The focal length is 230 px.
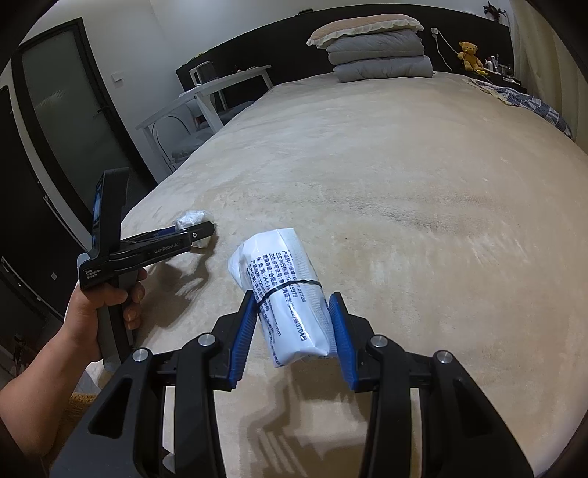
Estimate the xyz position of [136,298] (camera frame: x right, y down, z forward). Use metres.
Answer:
(-0.170, 0.060, 0.201)

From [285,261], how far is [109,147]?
1780mm

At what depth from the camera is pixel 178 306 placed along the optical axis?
0.765ft

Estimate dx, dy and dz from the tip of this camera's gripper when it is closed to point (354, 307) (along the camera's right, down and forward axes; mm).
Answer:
(51, 16, 47)

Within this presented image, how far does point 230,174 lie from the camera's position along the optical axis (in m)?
0.405

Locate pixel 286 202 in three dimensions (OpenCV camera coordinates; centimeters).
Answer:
(-0.6, -5.5, 29.3)

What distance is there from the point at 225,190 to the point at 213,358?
0.329m

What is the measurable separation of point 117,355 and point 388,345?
267 millimetres

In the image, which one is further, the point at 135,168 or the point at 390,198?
the point at 135,168

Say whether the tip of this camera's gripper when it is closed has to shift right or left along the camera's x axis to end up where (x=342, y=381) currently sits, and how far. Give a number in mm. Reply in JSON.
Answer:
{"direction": "right", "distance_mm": 37}

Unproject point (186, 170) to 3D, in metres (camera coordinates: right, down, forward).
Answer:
(-0.284, -0.201, 0.543)

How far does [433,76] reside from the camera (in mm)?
817

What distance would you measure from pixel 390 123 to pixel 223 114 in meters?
1.624

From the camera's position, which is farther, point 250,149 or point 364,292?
point 250,149

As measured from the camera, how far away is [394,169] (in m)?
0.273

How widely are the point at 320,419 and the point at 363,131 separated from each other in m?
0.451

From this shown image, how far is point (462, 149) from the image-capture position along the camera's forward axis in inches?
10.32

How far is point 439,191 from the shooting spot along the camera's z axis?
222mm

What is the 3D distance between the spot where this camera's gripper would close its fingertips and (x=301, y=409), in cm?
8.7

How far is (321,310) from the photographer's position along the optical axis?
100 mm

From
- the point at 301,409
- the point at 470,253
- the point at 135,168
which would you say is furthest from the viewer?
the point at 135,168

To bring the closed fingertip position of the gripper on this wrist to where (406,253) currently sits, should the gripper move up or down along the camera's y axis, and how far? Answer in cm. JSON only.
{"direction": "up", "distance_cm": 2.8}

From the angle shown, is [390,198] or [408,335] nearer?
[408,335]

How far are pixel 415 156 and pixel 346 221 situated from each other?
16.9cm

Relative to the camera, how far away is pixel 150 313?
238 mm

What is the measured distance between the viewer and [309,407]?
0.136m

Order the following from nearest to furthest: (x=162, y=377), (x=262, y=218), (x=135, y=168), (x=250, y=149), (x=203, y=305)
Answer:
(x=162, y=377) → (x=203, y=305) → (x=262, y=218) → (x=250, y=149) → (x=135, y=168)
